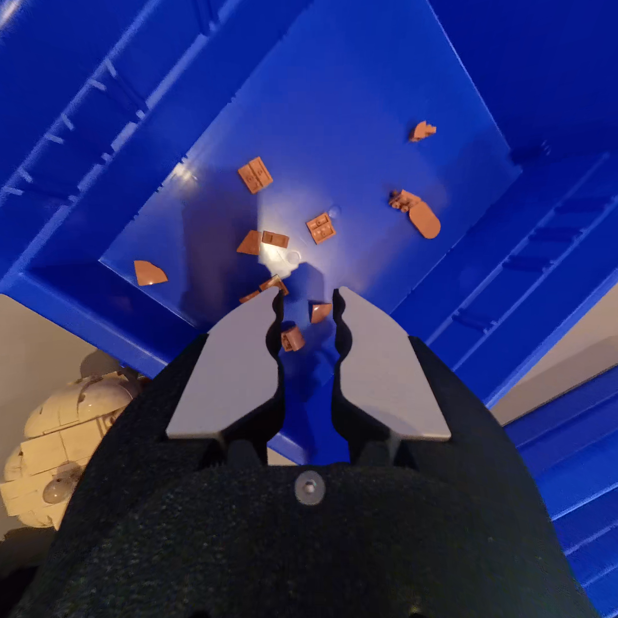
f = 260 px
Question: Give the depth of point 461,77 relative to the camera.
Answer: 180 millimetres

Question: how far is it point 613,344 to point 601,246
Answer: 252 millimetres

Question: Which sits closer to the camera, point 282,225 or point 210,98, in this frame?
Answer: Point 210,98

